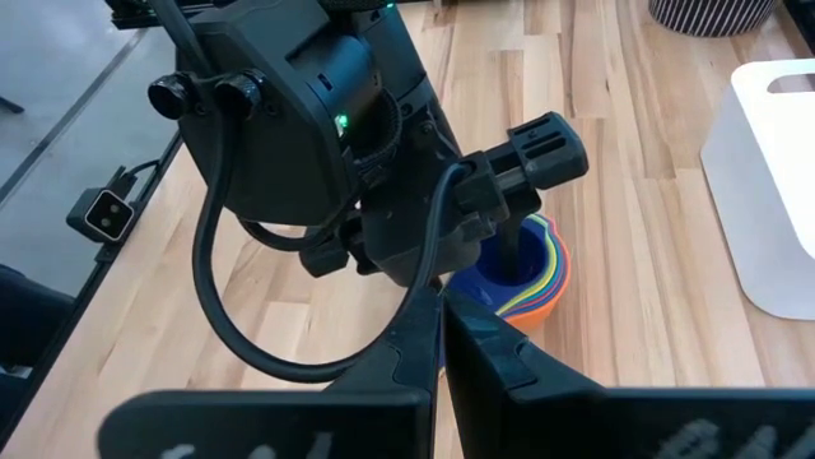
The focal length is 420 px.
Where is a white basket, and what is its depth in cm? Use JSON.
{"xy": [777, 191], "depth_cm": 27.2}
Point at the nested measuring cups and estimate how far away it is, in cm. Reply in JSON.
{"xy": [532, 283], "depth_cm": 28.7}
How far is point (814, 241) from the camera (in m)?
0.250
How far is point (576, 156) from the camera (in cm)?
21.5
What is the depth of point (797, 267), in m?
0.259
